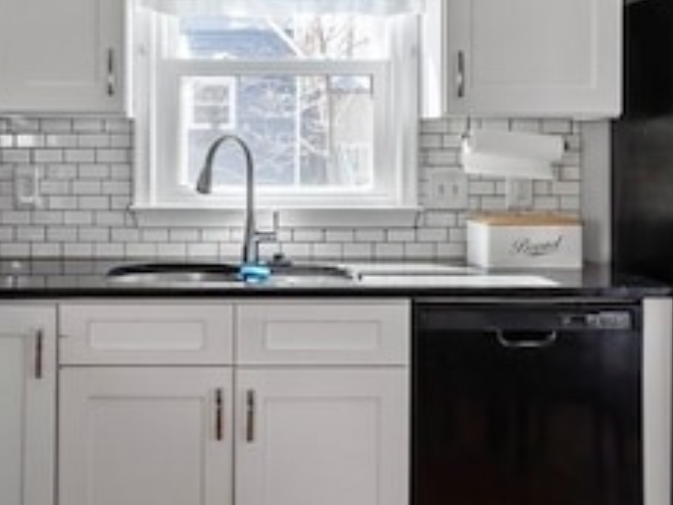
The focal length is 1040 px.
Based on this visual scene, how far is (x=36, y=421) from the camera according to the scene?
2.70m

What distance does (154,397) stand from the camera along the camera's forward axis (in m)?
2.73

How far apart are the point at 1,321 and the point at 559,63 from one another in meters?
1.75

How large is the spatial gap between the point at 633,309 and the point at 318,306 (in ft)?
2.73

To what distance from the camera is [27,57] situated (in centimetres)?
290

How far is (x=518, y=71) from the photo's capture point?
3.09m

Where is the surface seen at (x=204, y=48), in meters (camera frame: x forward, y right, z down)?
(3.34, -0.44, -0.67)

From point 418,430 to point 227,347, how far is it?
54 centimetres

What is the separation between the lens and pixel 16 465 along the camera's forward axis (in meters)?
2.70

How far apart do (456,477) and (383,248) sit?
2.73 feet

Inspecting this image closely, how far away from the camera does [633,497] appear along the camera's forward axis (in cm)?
288

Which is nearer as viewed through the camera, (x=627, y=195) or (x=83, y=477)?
(x=83, y=477)

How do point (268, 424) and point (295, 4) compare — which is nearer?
point (268, 424)

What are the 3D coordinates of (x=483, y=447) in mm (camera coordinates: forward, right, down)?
(2814, 375, 501)

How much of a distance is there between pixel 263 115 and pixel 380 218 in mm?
509

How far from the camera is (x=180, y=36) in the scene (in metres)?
3.32

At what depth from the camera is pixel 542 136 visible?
10.9 feet

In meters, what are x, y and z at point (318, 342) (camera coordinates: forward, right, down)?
(2.76, -0.05, 0.23)

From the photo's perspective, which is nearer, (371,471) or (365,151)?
(371,471)

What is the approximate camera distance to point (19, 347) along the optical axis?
8.79ft

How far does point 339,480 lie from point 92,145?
129cm
